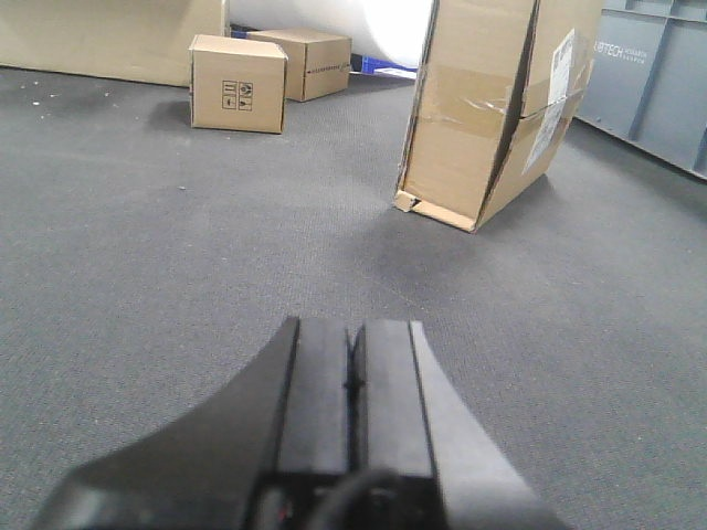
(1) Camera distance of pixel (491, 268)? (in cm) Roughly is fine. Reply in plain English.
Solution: Close to 47 cm.
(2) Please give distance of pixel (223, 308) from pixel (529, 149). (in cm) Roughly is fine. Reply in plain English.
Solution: Just about 35 cm.
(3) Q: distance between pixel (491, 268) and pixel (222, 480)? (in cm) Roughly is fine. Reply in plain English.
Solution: I'd say 43 cm.
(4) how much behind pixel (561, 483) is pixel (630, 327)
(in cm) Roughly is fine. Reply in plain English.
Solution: It's 14 cm farther away.
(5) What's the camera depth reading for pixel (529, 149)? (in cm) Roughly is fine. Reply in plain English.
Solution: 55 cm or so.
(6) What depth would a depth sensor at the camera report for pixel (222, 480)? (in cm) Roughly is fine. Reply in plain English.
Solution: It's roughly 6 cm from the lens.
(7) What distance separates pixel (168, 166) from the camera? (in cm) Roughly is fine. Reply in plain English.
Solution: 59 cm or so.
